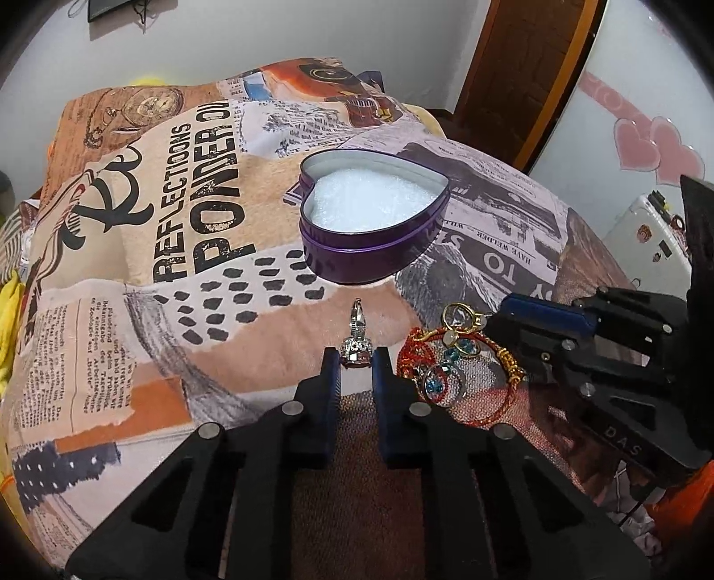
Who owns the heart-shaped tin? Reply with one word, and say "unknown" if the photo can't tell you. Unknown
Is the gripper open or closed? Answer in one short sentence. The gripper is slightly open, with a narrow gap between its jaws.
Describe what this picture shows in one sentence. Black gripper jaws reach toward a silver piece of jewelry on a printed cloth, with colorful jewelry and an open purple heart-shaped tin nearby.
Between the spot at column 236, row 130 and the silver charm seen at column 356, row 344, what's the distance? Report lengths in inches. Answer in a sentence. The vector from the spot at column 236, row 130 to the silver charm seen at column 356, row 344 has a length of 9.9 inches.
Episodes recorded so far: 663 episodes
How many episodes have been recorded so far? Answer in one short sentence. So far, 663 episodes have been recorded.
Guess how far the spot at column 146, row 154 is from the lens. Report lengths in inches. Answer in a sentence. Looking through the camera, the spot at column 146, row 154 is about 7.6 inches away.
